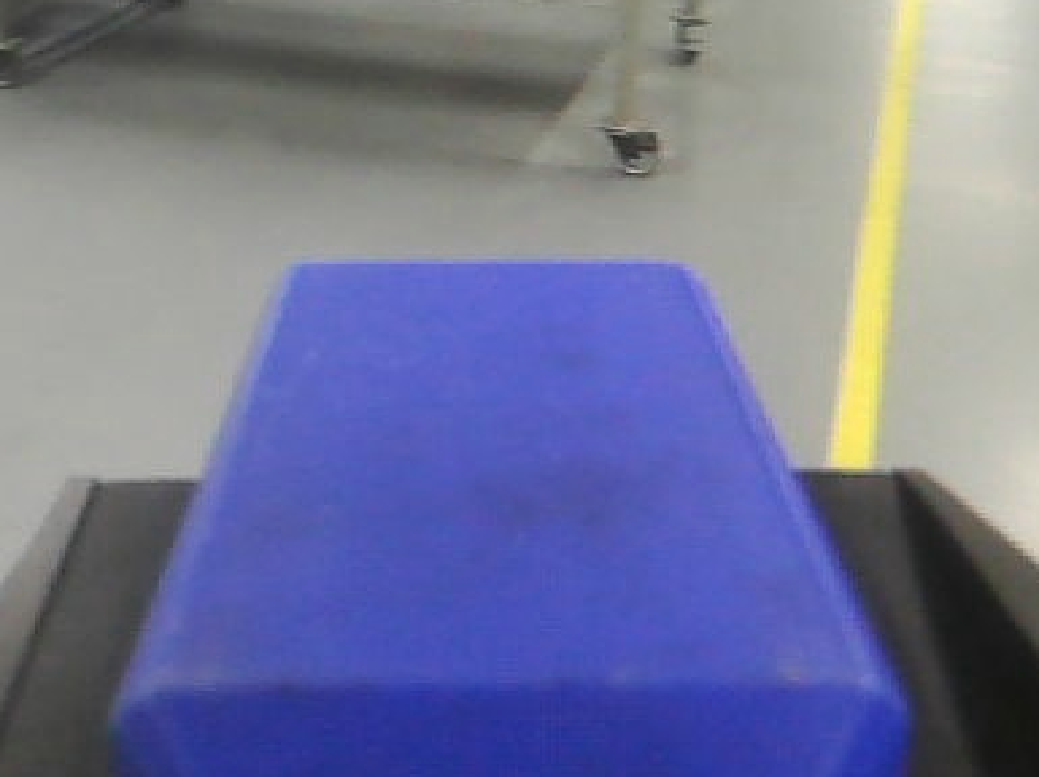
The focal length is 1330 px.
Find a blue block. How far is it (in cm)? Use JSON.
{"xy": [506, 621], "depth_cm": 7.9}
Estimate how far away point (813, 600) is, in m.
0.079
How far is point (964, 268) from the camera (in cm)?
218.0
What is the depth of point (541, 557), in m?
0.085
